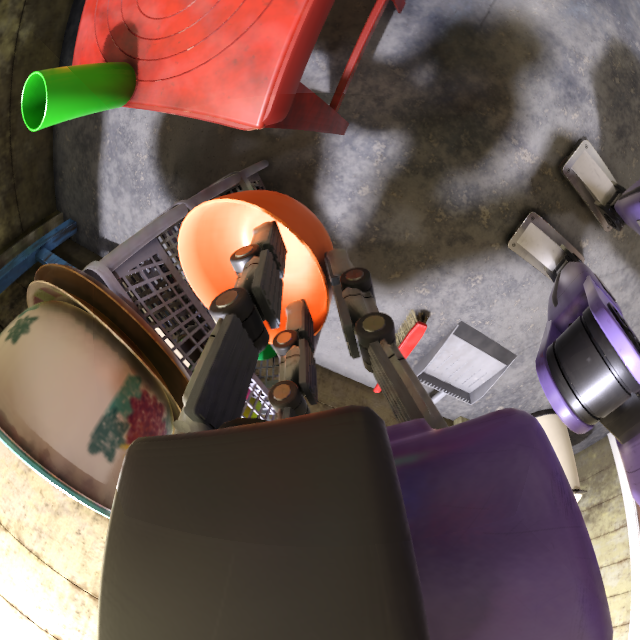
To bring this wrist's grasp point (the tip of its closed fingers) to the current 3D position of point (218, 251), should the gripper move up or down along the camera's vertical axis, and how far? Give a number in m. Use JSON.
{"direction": "up", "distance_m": 0.039}

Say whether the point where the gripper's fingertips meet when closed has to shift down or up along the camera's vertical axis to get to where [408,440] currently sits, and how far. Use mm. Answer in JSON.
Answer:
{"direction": "down", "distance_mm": 36}

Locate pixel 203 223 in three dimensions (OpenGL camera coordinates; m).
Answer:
(-0.083, 0.068, -0.186)

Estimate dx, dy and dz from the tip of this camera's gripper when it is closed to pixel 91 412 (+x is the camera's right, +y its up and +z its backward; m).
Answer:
(-0.176, -0.089, -0.015)

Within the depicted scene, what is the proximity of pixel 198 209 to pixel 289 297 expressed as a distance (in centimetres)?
10.7

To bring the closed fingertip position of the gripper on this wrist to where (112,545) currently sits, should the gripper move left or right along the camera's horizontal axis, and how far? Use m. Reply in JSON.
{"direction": "left", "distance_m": 0.018}

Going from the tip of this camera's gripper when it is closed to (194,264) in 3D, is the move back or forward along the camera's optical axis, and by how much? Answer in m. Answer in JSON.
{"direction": "forward", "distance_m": 0.050}

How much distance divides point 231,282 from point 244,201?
105mm

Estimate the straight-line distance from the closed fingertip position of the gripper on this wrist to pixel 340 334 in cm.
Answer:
65.0

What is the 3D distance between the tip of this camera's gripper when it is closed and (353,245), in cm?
49.1

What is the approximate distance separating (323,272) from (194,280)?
11.3 cm

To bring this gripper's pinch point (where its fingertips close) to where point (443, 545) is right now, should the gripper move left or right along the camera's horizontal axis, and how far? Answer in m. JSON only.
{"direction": "right", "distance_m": 0.019}

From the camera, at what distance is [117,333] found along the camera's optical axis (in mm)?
208

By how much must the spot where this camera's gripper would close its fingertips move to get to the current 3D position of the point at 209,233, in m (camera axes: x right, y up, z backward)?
(-0.080, 0.049, -0.048)

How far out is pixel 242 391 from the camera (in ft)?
0.273

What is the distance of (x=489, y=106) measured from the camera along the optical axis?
356 mm

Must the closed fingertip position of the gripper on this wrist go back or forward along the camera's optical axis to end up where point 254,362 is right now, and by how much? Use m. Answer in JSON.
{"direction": "back", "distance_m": 0.059}

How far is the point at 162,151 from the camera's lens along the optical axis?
535 mm

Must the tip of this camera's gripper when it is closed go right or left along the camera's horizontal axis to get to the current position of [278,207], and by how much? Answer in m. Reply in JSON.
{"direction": "left", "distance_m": 0.019}

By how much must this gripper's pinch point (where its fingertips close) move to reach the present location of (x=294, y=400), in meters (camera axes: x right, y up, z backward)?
(-0.008, -0.052, 0.030)
